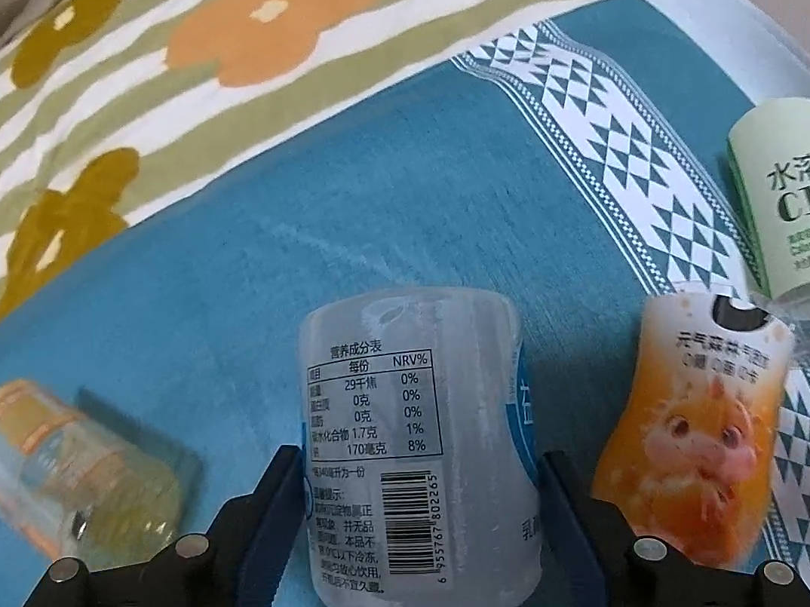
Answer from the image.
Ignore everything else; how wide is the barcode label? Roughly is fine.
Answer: Roughly 11 millimeters
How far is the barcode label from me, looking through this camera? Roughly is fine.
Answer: Roughly 86 millimeters
